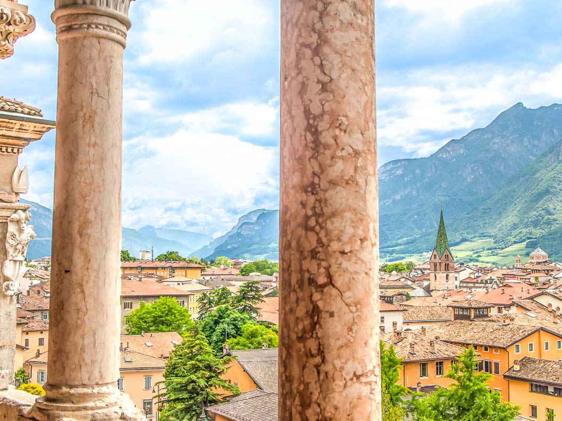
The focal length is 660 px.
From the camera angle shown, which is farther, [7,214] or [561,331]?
[561,331]

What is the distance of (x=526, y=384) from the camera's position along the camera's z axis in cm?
4762

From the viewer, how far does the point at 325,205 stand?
303 cm

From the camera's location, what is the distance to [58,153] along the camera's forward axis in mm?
5082

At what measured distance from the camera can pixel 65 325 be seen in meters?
4.94

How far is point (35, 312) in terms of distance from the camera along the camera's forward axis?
66.1 meters

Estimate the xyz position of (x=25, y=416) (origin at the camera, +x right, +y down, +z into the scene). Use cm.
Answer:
(-204, 165, 520)

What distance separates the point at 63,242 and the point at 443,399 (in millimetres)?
33323

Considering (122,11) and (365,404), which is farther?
(122,11)

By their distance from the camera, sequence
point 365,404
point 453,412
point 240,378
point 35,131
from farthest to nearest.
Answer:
1. point 240,378
2. point 453,412
3. point 35,131
4. point 365,404

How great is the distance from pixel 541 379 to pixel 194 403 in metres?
25.5

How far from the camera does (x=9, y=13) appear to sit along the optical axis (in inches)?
278

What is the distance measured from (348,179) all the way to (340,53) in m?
0.59

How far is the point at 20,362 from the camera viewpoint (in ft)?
188

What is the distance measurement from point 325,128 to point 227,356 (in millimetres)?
55429

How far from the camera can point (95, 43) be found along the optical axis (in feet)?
16.8

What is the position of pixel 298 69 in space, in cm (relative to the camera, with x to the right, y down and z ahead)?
(9, -67, 317)

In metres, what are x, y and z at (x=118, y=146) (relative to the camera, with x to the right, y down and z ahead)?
(-1.28, -0.50, 5.22)

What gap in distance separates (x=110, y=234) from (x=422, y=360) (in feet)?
165

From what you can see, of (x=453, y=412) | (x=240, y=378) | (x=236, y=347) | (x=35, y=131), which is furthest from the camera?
(x=236, y=347)

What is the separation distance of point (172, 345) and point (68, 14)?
6061 centimetres

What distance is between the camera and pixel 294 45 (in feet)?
10.5

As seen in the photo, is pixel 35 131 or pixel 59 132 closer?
pixel 59 132
